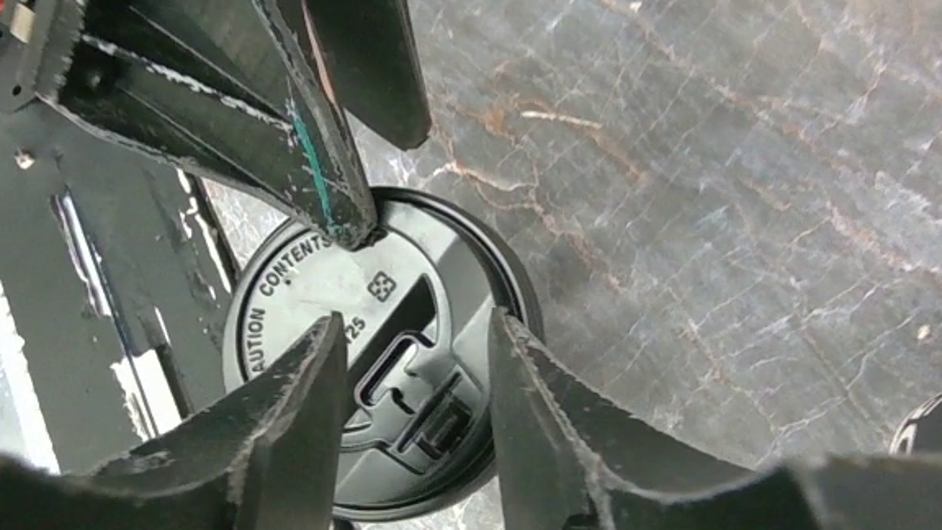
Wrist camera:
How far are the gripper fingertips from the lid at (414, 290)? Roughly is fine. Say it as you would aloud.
Three centimetres
